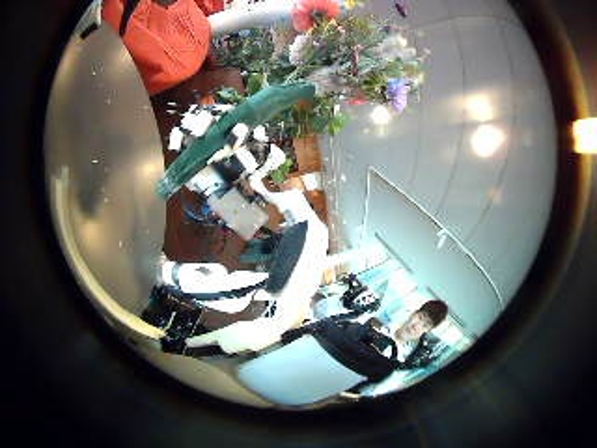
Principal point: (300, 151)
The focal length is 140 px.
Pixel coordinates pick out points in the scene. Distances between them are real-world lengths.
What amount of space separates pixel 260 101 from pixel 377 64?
0.18 meters

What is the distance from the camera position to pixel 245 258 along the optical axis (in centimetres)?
196.3

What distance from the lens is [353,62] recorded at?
0.591 ft

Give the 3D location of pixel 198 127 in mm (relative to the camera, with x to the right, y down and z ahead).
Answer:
(-120, -28, 142)

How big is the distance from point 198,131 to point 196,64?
2.06 meters

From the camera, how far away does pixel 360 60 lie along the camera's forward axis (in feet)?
0.58

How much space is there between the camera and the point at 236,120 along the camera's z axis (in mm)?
157

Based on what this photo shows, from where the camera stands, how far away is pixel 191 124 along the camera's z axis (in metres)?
0.14

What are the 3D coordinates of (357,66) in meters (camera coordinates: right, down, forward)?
(0.084, -0.127, 0.181)

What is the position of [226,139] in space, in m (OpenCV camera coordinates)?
(-0.086, -0.015, 0.153)

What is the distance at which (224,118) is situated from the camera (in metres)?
0.15

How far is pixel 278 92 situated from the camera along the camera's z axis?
0.553 feet

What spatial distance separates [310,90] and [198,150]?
0.16 metres

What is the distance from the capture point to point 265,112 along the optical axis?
0.17 meters

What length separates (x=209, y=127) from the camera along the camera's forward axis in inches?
6.00
